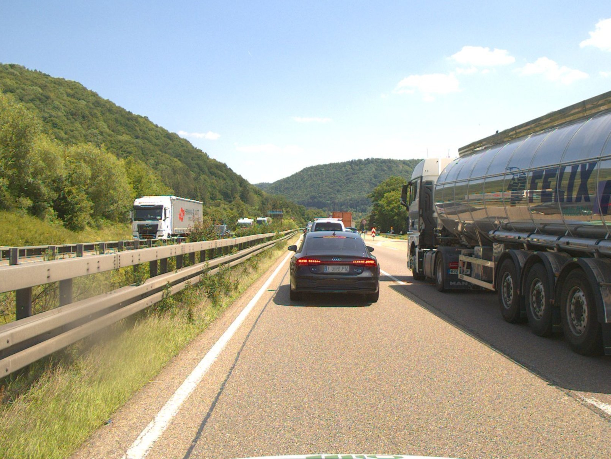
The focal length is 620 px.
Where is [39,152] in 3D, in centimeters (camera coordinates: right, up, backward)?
(-2471, 682, -5792)

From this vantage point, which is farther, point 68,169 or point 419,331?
point 68,169

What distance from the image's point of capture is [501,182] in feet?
36.8

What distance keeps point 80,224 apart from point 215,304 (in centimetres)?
5779

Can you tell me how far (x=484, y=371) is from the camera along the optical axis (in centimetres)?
669

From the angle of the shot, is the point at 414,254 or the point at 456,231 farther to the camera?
the point at 414,254

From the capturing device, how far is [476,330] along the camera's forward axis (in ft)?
30.9

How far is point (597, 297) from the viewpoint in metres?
7.38

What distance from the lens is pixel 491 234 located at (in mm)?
13075

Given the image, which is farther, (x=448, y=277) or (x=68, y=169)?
(x=68, y=169)

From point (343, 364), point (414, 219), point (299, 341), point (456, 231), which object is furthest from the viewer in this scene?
point (414, 219)

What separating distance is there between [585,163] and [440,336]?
117 inches

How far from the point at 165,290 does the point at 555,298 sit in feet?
18.5

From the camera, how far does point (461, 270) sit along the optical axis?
14.3 metres

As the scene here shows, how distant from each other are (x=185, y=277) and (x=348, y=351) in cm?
391

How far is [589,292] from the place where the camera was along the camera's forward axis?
7.59 metres

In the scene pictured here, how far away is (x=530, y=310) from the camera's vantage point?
371 inches

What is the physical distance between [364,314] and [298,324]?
1.61m

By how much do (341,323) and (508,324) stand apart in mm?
2743

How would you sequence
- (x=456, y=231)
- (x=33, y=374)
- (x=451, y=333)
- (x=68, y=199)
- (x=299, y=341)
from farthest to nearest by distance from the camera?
(x=68, y=199) > (x=456, y=231) > (x=451, y=333) > (x=299, y=341) > (x=33, y=374)

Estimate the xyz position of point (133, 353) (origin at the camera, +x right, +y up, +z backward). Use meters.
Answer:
(-1.86, -1.27, -6.71)

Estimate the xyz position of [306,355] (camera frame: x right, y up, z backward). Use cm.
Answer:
(1, -145, -745)

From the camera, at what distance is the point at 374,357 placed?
7344 millimetres
